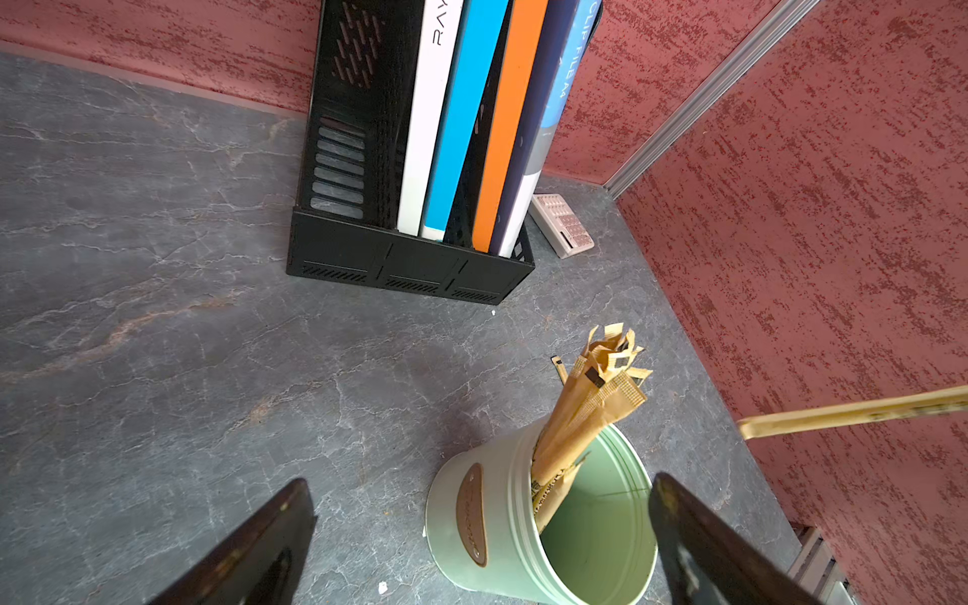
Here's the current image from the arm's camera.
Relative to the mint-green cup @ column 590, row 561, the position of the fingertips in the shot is higher.
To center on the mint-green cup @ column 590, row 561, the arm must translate right.
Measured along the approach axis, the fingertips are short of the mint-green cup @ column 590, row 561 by 7.1 cm.
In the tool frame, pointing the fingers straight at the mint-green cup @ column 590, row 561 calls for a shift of 7.6 cm to the right and 17.1 cm down.
